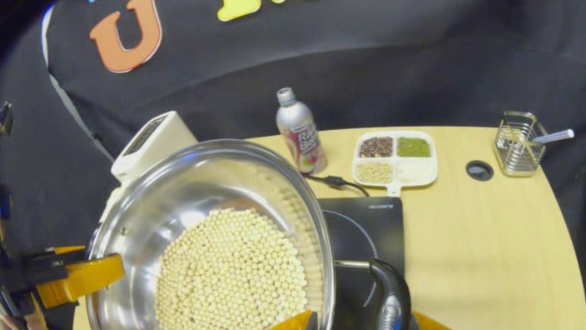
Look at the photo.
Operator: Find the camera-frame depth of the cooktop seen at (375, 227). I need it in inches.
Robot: 12.5in.
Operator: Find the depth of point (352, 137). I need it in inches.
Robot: 21.3in.
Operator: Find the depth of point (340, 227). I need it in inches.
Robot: 13.1in.
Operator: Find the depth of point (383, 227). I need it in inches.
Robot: 12.4in.
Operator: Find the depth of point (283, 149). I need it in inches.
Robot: 23.4in.
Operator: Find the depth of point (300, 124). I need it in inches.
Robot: 16.2in.
